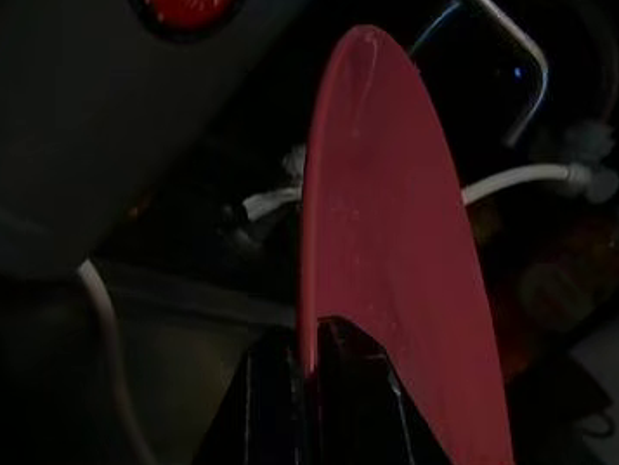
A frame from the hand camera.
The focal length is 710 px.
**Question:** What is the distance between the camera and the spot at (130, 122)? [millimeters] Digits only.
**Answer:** 303

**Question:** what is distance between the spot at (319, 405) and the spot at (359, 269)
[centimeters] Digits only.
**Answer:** 9.0

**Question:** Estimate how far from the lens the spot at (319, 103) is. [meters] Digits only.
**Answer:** 0.129

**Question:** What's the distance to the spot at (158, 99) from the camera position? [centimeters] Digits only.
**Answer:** 30.1

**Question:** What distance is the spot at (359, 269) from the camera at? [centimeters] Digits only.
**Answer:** 17.5

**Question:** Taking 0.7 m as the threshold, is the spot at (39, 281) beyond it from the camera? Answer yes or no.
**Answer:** no

